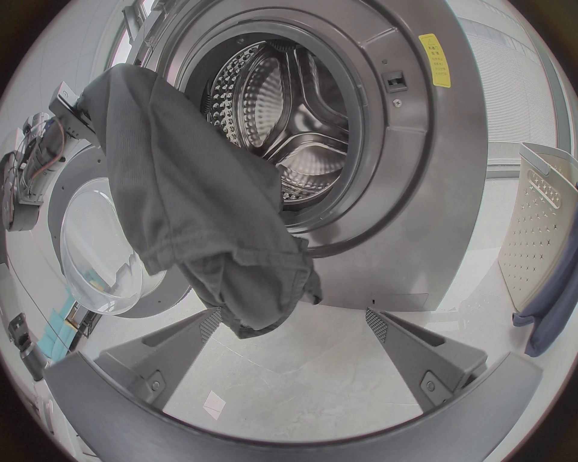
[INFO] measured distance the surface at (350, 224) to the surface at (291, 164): 0.37 m
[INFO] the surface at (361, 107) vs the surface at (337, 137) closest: the surface at (361, 107)
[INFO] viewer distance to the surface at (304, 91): 0.33 m
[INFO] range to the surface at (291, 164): 0.51 m
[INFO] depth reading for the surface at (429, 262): 0.20 m
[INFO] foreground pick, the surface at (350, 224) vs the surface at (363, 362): the surface at (350, 224)
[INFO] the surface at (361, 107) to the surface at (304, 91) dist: 0.32 m
